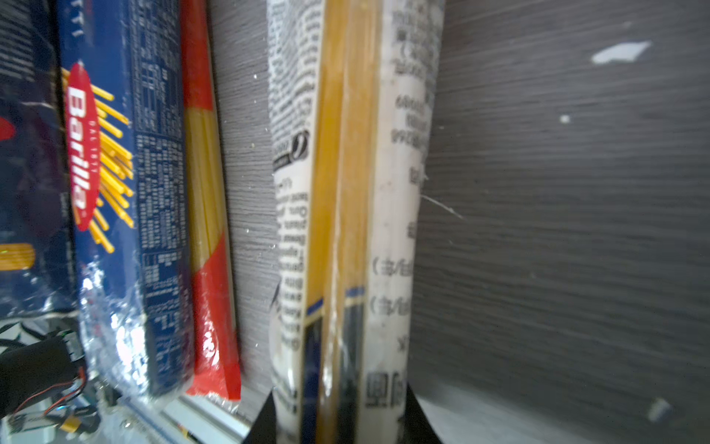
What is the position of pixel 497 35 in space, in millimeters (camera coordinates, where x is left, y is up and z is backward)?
(-62, 69, -98)

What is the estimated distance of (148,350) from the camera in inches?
5.31

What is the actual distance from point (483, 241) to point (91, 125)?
0.202 metres

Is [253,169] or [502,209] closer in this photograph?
[502,209]

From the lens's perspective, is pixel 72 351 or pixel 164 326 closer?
pixel 164 326

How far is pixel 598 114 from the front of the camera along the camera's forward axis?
3.40 inches

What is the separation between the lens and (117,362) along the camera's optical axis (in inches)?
5.46

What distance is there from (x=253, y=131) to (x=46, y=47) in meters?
0.113

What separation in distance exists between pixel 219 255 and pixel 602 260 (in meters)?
0.189

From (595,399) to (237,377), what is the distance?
188 millimetres

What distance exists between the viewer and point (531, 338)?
100 millimetres

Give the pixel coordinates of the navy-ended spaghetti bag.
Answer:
[337, 192]

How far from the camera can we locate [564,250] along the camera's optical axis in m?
0.093

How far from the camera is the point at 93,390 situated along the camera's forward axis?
30.0cm

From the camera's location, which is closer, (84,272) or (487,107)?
(487,107)

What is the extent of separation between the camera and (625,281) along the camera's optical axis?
0.284 feet

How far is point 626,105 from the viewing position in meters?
0.083

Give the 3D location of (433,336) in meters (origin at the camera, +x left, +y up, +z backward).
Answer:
(-0.045, -0.050, -0.118)
